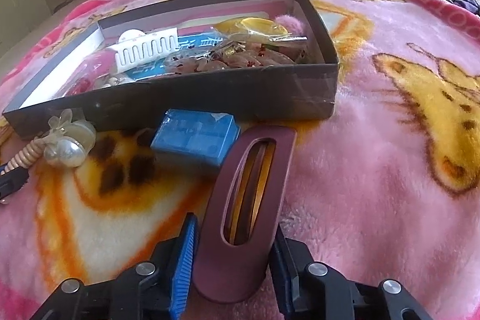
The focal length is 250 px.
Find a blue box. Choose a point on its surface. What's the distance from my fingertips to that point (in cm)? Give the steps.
Where the fingertips would meet: pixel (232, 228), depth ~ 12.9 cm
Blue box: pixel (196, 135), depth ~ 13.1 cm
Ahead = object depth - fingertip depth = 13.1 - 12.9 = 0.2 cm
Right of the fingertips ~ -1.9 cm
Down from the fingertips ~ -4.8 cm
Distance = sqrt(ahead**2 + right**2 + down**2) = sqrt(0.2**2 + (-1.9)**2 + (-4.8)**2) = 5.2 cm
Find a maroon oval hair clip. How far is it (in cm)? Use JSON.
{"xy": [245, 209], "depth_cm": 11.2}
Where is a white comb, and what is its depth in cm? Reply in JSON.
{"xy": [147, 51], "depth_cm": 21.0}
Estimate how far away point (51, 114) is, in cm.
16.2
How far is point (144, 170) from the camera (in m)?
0.153
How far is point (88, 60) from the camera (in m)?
0.295
